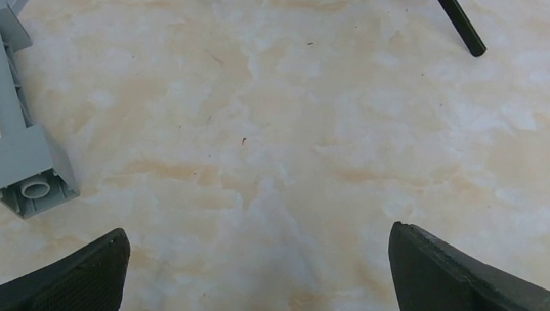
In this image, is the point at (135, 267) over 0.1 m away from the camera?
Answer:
yep
